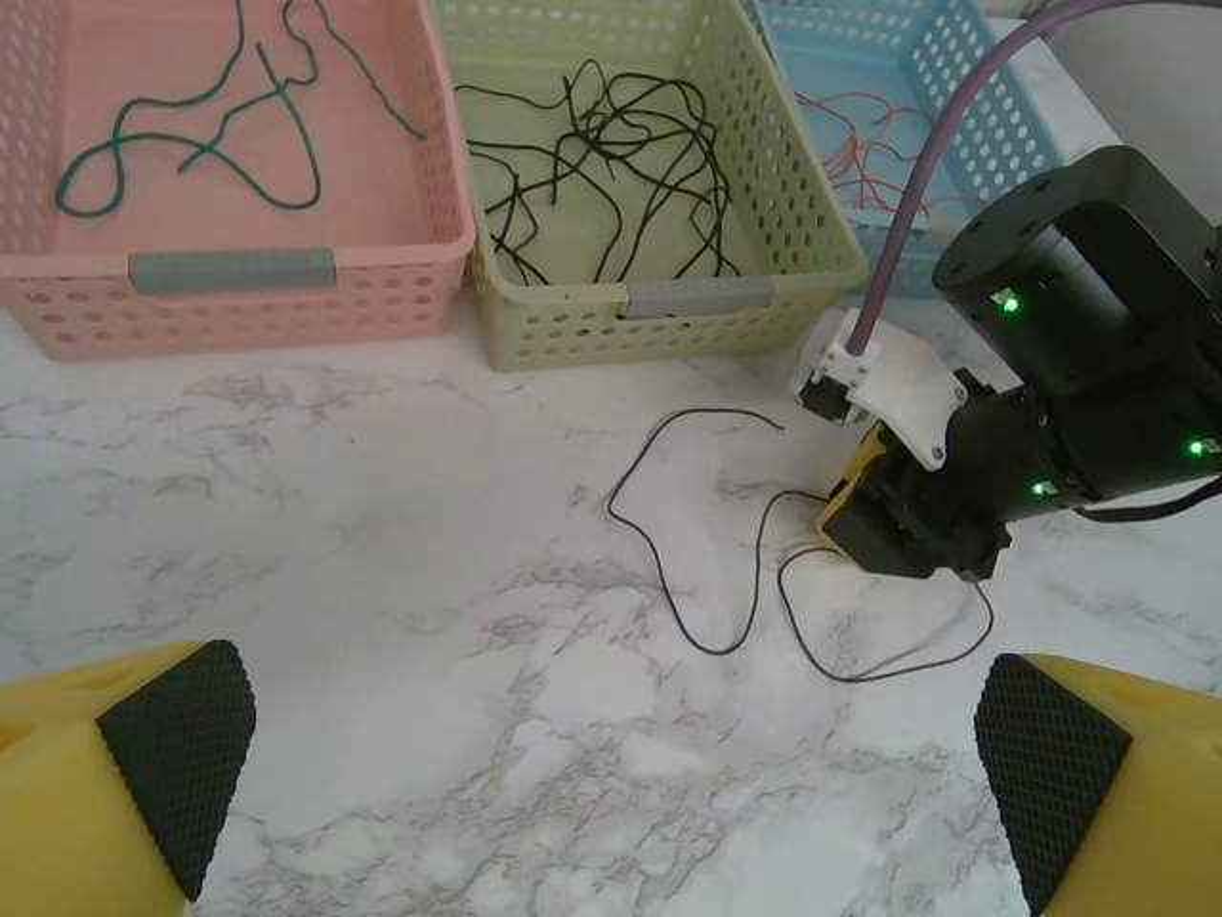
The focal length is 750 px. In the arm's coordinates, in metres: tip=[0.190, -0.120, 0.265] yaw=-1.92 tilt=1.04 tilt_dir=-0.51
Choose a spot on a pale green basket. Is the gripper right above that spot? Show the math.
Pale green basket: at (795, 249)
Spot straight below the gripper: (459, 810)
Offset right in the image ~ 0.166 m
Offset up in the image ~ 0.317 m
Image right, in the arm's axes = (cos(yaw), sin(yaw)) = (cos(-1.92), sin(-1.92)) = (-0.342, -0.940)
Image up, in the arm's axes = (-sin(yaw), cos(yaw)) = (0.940, -0.342)
Move = offset right * image right + offset up * image up = 0.166 * (-0.342, -0.940) + 0.317 * (0.940, -0.342) = (0.241, -0.264) m
Goal = tip + move = (0.190, -0.120) + (0.241, -0.264) = (0.431, -0.384) m
Length of the move = sqrt(0.241**2 + (-0.264)**2) = 0.357 m
Lined up (within 0.02 m)? 0.357 >= 0.02, so no
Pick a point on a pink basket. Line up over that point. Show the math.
Pink basket: at (354, 256)
Spot straight below the gripper: (459, 810)
Offset right in the image ~ -0.077 m
Offset up in the image ~ 0.214 m
Image right, in the arm's axes = (cos(yaw), sin(yaw)) = (cos(-1.92), sin(-1.92)) = (-0.342, -0.940)
Image up, in the arm's axes = (-sin(yaw), cos(yaw)) = (0.940, -0.342)
Move = offset right * image right + offset up * image up = -0.077 * (-0.342, -0.940) + 0.214 * (0.940, -0.342) = (0.227, -0.001) m
Goal = tip + move = (0.190, -0.120) + (0.227, -0.001) = (0.417, -0.121) m
Length of the move = sqrt(0.227**2 + (-0.001)**2) = 0.227 m
Lined up already (within 0.02 m)? 0.227 >= 0.02, so no
